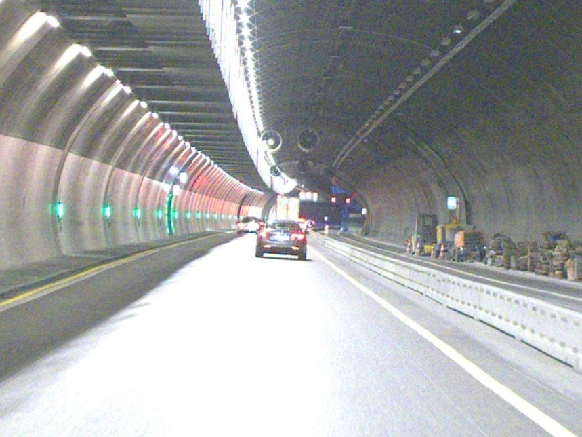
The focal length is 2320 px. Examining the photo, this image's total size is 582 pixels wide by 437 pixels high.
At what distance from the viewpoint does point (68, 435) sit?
51.2 ft

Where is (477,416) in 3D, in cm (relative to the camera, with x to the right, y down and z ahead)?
(140, 147, 1743)

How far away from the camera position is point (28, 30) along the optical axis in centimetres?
4275

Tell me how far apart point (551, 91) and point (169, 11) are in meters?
33.8

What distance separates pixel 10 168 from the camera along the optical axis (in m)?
51.0

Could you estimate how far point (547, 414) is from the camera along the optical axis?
17.5m

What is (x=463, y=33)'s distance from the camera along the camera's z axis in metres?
75.0

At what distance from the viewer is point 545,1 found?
60.9m

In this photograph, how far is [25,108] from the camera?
50.0 metres

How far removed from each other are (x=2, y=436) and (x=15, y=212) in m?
36.7

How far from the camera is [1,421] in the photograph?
661 inches

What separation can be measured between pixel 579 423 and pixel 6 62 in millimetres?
28118

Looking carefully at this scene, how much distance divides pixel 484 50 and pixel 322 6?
7.19m

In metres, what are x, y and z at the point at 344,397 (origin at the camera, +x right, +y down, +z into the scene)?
(0.44, 1.46, 19.09)

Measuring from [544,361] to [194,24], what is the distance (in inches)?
977

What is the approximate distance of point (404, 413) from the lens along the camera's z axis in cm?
1764

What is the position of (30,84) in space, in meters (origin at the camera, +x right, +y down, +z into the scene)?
(-5.45, -2.78, 48.60)
